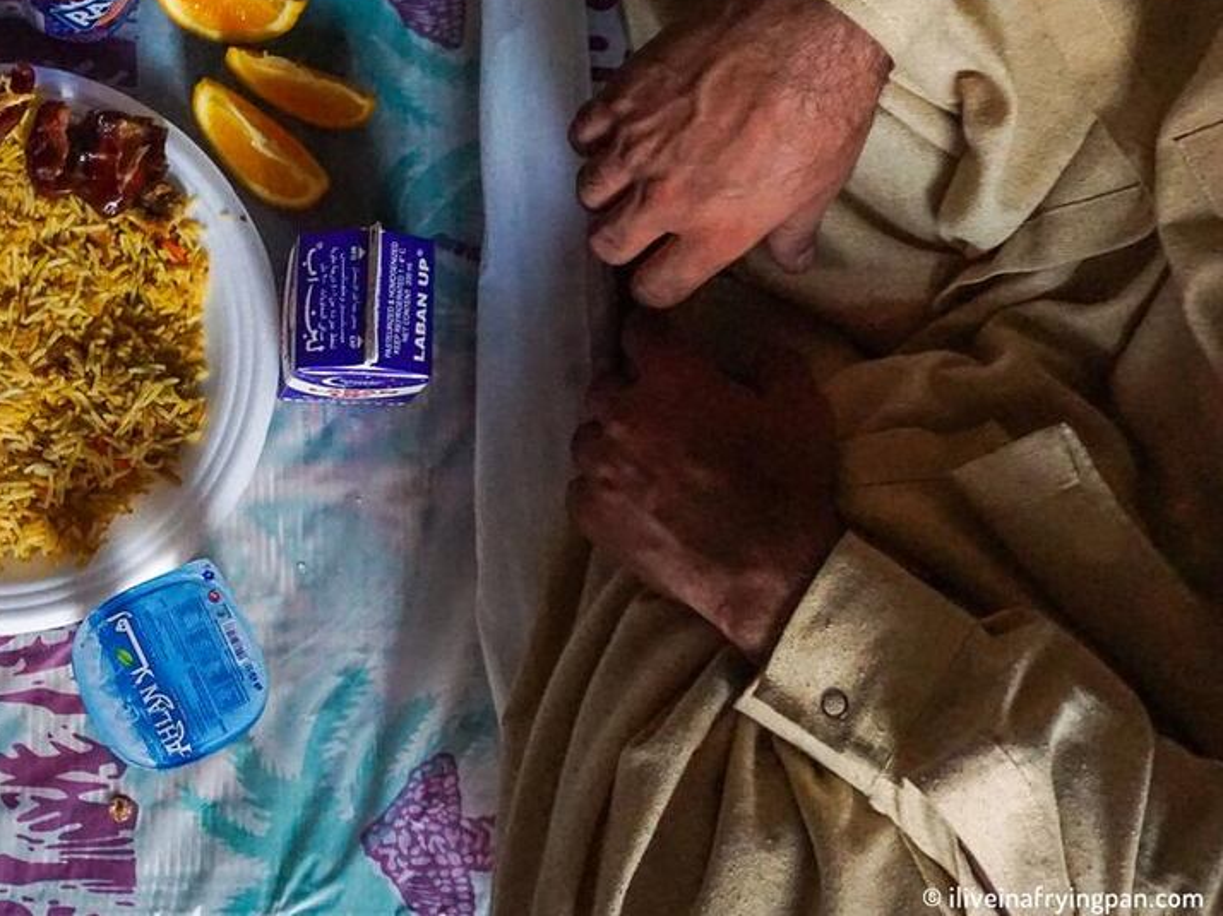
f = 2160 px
[request] How far away from the viewer does the laban up carton at (358, 315) sit? Use millimeters. Just the number.
[reply] 929
[request] Need the closer of the spot at pixel (739, 178) and the spot at pixel (4, 675) to the camera.
[reply] spot at pixel (739, 178)
[request] Camera-to-spot at pixel (891, 12) range? Use millimeters. Just the number.
[reply] 818
[request] What's the range from the camera to the spot at pixel (168, 606)? Use millimeters. Just the number.
[reply] 952
[request] How far is the laban up carton at (358, 315) away from the spot at pixel (168, 606)? Use millimeters. Just the number.
[reply] 157
[request] Estimate how far the spot at pixel (739, 178) lies from the spot at pixel (4, 675) in the physical scene. Use millimeters. Just the number.
[reply] 408
